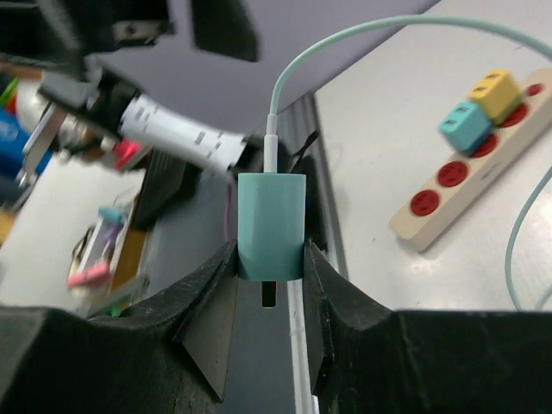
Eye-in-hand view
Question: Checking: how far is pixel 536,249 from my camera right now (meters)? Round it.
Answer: It's 0.33 m away.

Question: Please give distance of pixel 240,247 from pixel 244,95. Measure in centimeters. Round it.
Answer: approx 67 cm

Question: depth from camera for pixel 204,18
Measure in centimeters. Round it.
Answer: It's roughly 20 cm from the lens.

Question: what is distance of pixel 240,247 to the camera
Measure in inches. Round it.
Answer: Depth: 5 in.

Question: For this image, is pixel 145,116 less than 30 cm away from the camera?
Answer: no

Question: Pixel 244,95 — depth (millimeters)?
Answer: I'd estimate 748 mm.

